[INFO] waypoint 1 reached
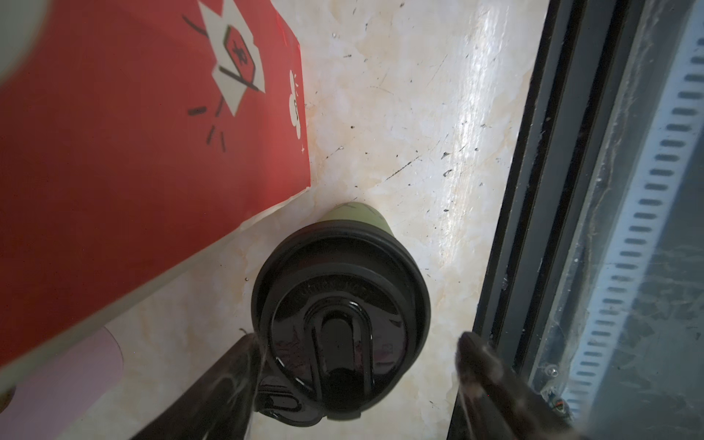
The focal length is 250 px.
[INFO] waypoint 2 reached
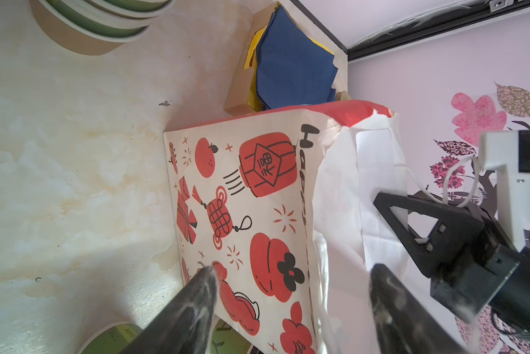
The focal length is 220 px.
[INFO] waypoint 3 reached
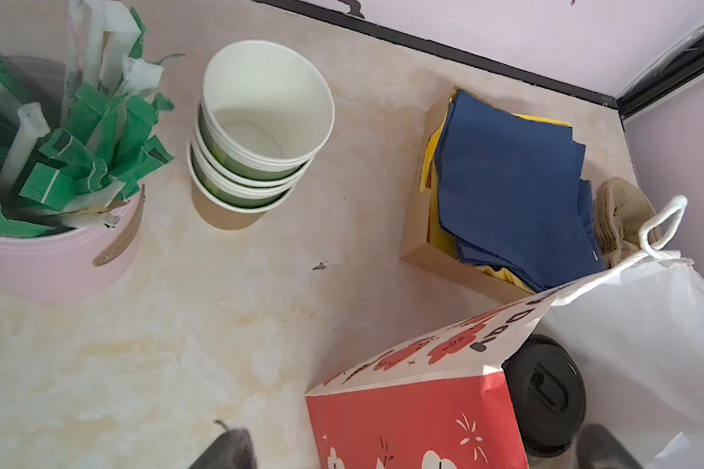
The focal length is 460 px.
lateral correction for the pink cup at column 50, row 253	left
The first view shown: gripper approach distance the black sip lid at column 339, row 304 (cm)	1.3
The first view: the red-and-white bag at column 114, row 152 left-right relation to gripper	left
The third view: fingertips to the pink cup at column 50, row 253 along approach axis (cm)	14.8
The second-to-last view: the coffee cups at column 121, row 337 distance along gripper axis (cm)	6.2
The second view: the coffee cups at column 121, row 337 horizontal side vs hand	left
